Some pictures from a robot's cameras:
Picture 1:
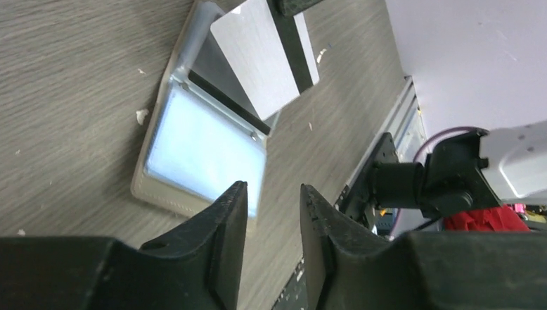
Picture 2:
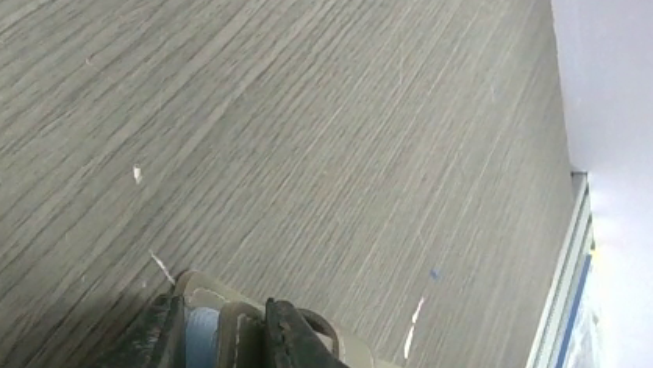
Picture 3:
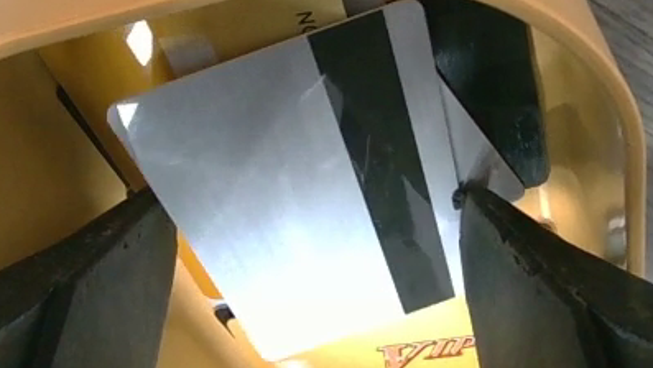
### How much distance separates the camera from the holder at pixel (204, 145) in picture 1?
7.9 in.

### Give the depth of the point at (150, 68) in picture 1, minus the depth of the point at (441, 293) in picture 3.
1.3 in.

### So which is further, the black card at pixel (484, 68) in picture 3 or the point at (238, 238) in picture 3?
The point at (238, 238) in picture 3.

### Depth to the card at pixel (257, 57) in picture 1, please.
7.3 in.

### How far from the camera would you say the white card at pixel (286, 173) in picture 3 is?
5.1 in.

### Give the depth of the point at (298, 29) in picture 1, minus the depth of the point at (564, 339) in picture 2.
-12.8 in.

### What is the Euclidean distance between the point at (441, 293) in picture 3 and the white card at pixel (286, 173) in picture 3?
2.0 in.

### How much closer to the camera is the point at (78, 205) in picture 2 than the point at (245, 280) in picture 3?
0.9 in.

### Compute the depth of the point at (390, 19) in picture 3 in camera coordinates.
4.3 in.

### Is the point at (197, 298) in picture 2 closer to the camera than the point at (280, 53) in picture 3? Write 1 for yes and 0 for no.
0

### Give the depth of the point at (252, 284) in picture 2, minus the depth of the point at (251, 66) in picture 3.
2.6 in.

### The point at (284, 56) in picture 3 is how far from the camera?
4.4 in.

